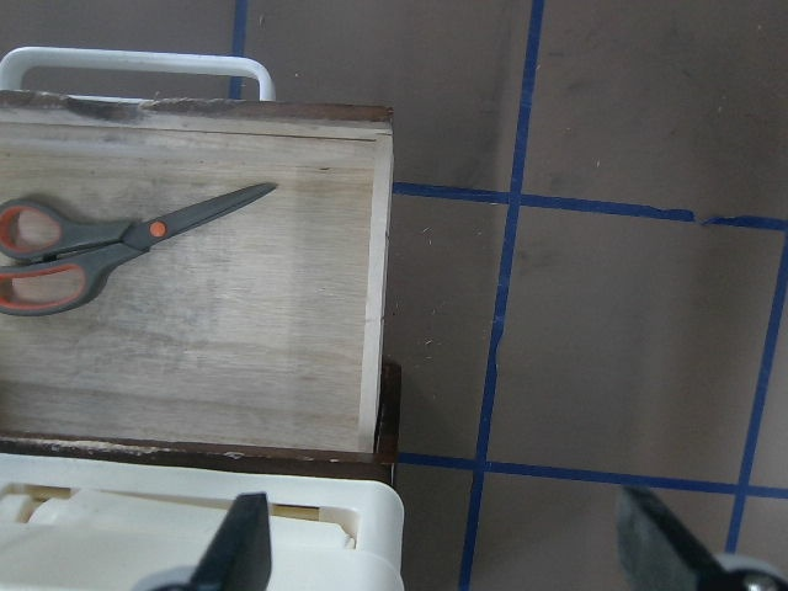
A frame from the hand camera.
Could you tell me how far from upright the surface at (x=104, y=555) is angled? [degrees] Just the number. 23
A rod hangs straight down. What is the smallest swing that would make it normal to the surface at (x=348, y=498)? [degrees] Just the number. 45
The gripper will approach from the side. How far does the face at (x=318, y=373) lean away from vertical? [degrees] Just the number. 83
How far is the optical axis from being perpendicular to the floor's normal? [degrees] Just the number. 83
